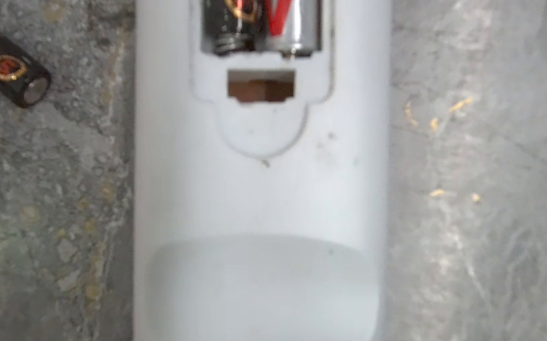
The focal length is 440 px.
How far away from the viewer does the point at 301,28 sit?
79 mm

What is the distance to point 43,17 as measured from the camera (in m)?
0.100

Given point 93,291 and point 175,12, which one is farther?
point 93,291

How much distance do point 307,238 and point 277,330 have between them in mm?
16

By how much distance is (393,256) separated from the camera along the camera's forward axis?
0.103m

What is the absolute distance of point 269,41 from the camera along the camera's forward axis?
0.261 feet

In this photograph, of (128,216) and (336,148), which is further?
(128,216)

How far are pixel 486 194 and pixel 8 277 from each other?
0.113 meters

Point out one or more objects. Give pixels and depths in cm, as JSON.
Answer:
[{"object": "white remote control", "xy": [259, 237], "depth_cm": 7.8}]

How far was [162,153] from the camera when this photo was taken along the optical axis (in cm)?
7.9

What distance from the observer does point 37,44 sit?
10.1 centimetres

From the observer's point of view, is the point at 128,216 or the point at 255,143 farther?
the point at 128,216

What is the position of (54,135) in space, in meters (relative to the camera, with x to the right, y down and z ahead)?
(-0.052, -0.008, 0.102)

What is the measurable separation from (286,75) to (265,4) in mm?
13

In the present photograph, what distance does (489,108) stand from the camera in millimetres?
100

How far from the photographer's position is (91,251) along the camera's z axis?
0.105 m

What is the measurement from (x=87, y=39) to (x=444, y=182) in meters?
0.086

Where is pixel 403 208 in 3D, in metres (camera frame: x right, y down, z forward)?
(0.029, 0.008, 0.102)
